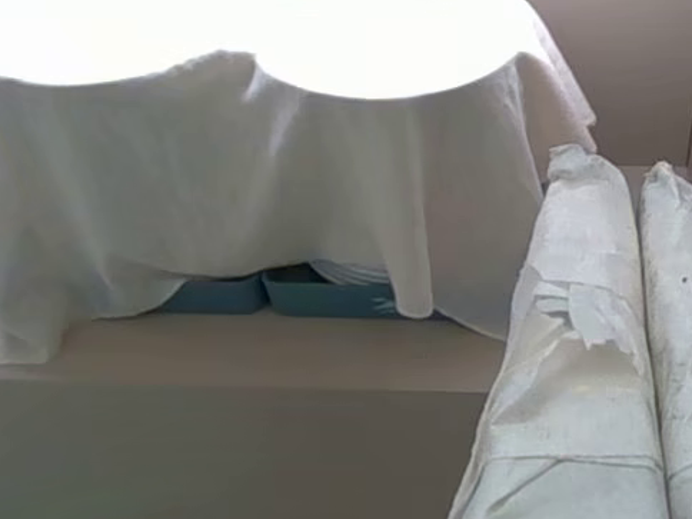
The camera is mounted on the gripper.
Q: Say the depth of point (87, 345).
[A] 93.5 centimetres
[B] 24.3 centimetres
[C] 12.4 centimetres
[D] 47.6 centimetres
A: A
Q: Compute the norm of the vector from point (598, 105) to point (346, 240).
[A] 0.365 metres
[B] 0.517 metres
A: A
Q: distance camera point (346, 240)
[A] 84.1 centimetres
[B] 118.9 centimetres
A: A
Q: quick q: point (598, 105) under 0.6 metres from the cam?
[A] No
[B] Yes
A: A
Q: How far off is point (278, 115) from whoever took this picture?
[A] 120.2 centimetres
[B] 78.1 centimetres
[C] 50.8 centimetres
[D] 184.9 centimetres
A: B
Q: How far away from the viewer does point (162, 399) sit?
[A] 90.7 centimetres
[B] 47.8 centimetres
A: A
